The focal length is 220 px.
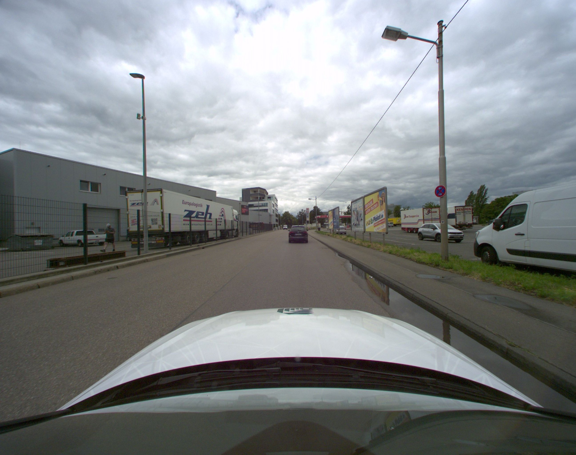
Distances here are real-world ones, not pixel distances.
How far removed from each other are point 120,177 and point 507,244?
3954 centimetres

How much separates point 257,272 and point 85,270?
5.65 metres

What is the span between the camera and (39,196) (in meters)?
23.0

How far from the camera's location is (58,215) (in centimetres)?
2428

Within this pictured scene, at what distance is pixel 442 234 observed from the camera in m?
17.6

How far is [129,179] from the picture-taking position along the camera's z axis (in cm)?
3140

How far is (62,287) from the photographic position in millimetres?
5600

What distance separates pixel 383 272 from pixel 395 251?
4.24 m

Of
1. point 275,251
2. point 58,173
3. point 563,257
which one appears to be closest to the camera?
point 563,257

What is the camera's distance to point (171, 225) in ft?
49.5

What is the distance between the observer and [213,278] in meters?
6.43

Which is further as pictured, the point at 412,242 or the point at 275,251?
the point at 412,242

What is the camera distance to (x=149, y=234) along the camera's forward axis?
10730 mm

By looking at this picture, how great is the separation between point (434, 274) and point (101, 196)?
36.7 meters

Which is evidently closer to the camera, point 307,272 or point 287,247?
point 307,272

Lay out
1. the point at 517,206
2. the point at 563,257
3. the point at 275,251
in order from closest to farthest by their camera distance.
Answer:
the point at 563,257 → the point at 517,206 → the point at 275,251

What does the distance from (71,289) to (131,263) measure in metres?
3.48

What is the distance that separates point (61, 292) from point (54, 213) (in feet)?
92.7

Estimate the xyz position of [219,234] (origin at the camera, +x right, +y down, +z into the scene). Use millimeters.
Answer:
(-7864, 898, 23345)

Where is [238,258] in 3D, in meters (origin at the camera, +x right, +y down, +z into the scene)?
(-2.66, 1.55, 10.62)

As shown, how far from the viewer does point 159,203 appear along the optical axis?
45.8ft

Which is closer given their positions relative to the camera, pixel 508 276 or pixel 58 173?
pixel 508 276

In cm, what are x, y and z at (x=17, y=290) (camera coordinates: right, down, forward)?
(-657, 152, 516)
